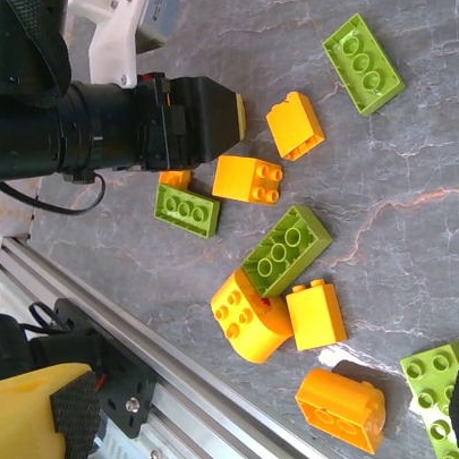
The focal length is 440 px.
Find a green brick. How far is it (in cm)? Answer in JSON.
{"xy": [193, 212], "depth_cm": 37.7}
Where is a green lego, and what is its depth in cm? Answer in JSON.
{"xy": [366, 73], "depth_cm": 29.1}
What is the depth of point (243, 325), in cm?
30.1
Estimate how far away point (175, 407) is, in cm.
39.4
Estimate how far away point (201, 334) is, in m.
0.381
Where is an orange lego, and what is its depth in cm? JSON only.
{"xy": [341, 407], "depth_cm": 25.4}
